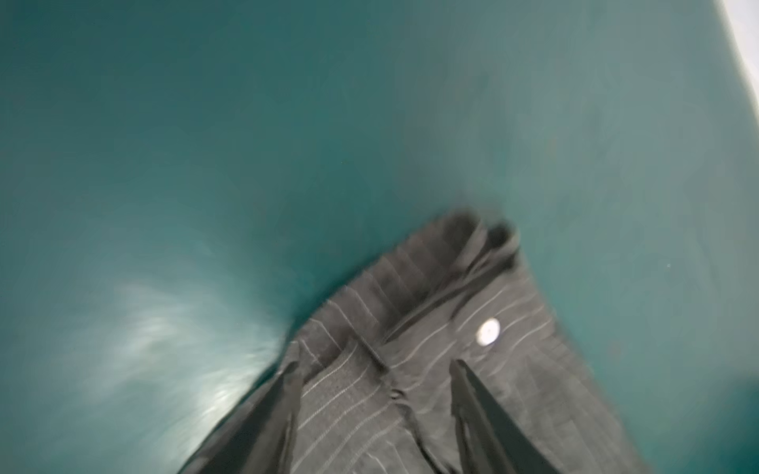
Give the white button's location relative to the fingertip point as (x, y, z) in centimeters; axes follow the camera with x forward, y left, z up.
(5.2, -6.2, 0.0)

